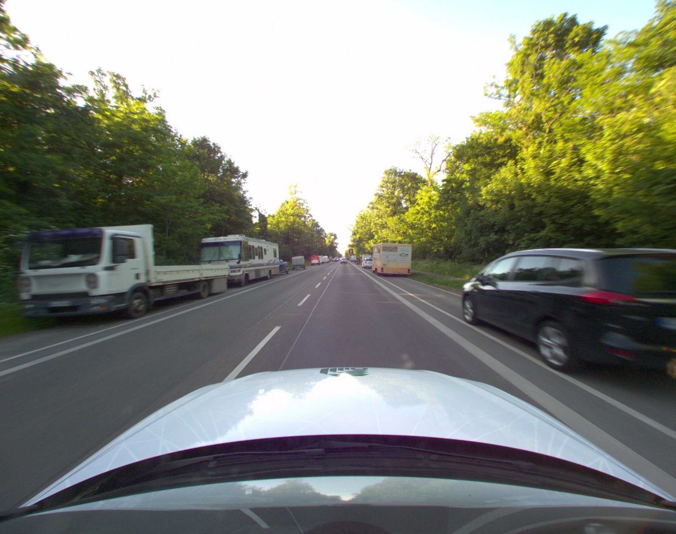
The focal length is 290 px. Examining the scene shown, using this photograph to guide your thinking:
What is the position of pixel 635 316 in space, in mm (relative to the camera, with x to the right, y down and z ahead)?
(3300, 534, 3254)

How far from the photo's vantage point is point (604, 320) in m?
3.37

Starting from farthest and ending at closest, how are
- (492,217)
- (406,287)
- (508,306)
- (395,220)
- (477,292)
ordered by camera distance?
(395,220) > (492,217) > (406,287) > (477,292) > (508,306)

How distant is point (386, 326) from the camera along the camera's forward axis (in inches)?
257

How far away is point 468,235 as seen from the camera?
21.3 metres

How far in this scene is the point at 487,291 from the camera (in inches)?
226

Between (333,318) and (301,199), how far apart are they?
2746 inches

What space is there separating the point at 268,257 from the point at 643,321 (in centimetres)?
2241

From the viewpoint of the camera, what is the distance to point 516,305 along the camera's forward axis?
15.8 feet

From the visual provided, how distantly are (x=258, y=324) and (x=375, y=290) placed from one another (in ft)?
24.6

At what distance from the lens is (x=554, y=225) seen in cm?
1383

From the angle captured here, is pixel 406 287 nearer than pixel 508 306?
No

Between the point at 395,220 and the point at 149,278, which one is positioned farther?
the point at 395,220

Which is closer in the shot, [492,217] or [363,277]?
[492,217]

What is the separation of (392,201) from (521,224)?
160 feet

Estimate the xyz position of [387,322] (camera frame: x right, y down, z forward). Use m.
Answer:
(1.15, 1.27, 6.92)

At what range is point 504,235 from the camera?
17.5m

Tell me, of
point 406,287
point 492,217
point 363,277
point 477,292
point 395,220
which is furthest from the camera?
point 395,220

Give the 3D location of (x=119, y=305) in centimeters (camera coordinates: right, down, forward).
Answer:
(-589, 101, 796)

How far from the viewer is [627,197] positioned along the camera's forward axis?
9.27 meters

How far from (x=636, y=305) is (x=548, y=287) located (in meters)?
1.00

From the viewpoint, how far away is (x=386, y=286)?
50.6ft

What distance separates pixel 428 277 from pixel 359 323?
51.1ft
